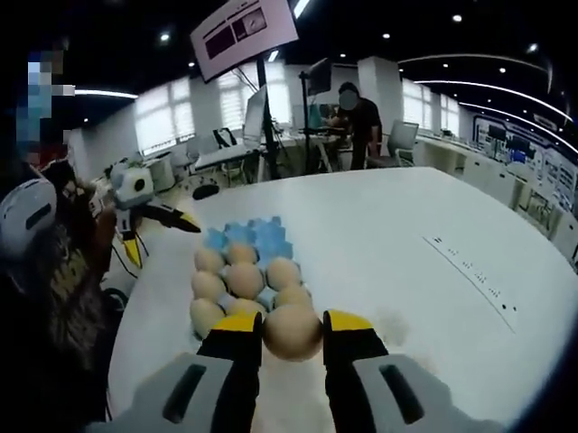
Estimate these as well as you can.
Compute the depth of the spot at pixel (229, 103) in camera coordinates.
From the viewpoint of this photo, the spot at pixel (229, 103) is 3346 millimeters away.
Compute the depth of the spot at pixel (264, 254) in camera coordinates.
From the viewpoint of this photo, the spot at pixel (264, 254) is 269 millimeters away.
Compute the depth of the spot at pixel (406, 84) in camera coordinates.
From the viewpoint of this photo, the spot at pixel (406, 84) is 3344 millimeters away.
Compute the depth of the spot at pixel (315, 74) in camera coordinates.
From the viewpoint of this photo, the spot at pixel (315, 74) is 1370 millimeters away.
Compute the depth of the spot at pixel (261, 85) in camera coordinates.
From the viewpoint of this photo, the spot at pixel (261, 85) is 653 millimeters away.
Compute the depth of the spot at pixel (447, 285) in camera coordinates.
From the viewpoint of this photo, the spot at pixel (447, 285) is 209 millimeters away.
